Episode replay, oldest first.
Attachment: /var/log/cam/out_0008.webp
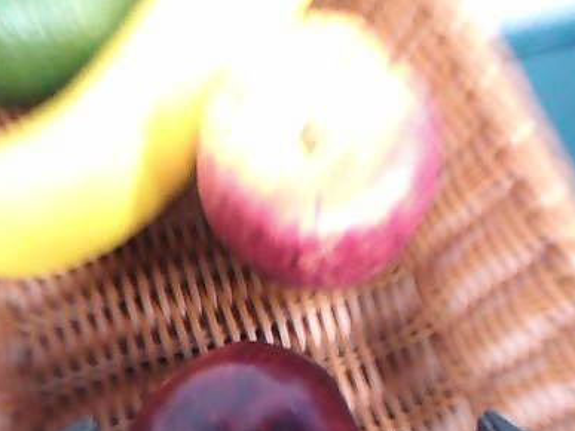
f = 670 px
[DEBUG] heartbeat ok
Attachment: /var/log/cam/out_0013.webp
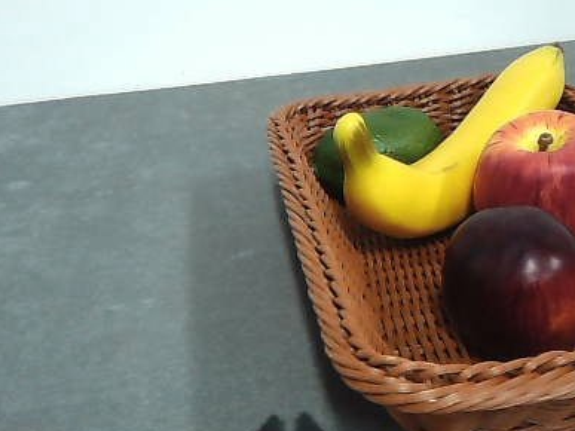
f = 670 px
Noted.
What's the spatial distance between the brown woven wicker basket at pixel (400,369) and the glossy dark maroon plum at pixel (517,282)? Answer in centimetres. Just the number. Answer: 7.6
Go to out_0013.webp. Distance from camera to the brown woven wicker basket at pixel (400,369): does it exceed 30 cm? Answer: No.
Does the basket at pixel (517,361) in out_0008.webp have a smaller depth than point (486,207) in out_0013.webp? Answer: Yes.
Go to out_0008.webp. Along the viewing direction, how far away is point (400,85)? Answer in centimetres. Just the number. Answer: 18.1
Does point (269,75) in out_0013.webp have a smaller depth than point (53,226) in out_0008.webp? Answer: No.
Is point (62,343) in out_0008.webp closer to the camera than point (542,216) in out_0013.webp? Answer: Yes.
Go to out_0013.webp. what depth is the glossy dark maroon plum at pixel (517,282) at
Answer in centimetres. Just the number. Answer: 26.1
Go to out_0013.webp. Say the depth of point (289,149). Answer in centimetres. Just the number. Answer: 38.0
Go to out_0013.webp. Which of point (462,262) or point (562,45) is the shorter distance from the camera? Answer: point (462,262)
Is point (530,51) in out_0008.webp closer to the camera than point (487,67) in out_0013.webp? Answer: Yes.
